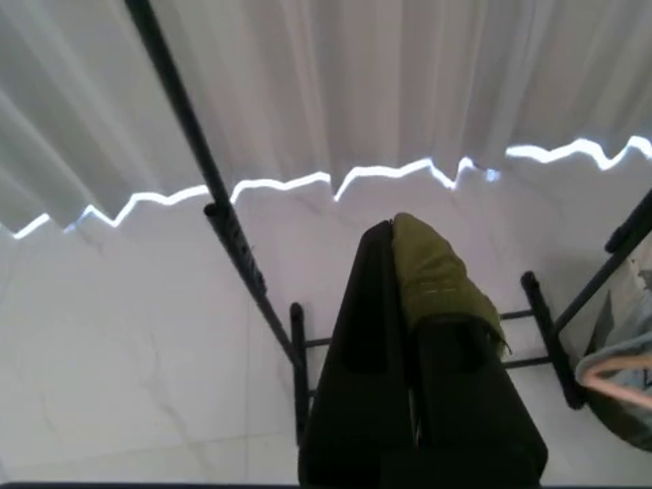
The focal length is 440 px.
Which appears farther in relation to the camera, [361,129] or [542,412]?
[361,129]

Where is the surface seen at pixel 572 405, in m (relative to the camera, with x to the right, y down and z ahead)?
(0.652, 0.425, 1.108)

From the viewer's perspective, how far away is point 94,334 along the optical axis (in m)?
1.375

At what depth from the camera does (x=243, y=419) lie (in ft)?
3.917

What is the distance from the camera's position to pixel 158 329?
1.361 metres

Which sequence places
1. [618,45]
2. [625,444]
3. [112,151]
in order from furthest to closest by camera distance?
[112,151] → [618,45] → [625,444]

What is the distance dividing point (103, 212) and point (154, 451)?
829 mm

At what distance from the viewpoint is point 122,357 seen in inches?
52.14

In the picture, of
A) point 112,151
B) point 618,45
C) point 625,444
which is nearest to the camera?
point 625,444

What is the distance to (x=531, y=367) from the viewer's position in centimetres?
118.0

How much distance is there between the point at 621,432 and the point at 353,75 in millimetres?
1201

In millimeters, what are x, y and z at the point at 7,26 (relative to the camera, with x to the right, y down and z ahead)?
(-748, -515, 1085)

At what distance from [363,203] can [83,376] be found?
1013mm

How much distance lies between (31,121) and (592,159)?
5.997ft

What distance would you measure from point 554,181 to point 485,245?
15.73 inches

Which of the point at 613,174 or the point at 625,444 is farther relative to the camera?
the point at 613,174

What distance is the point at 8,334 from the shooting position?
1.401m

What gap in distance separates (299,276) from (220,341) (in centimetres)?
30.7

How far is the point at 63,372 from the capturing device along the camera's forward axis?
131.8 centimetres

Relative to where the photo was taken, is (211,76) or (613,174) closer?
(211,76)

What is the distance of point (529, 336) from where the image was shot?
4.022 ft

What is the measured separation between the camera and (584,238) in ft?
4.555

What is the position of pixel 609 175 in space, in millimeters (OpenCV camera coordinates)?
(1032, -250, 1521)
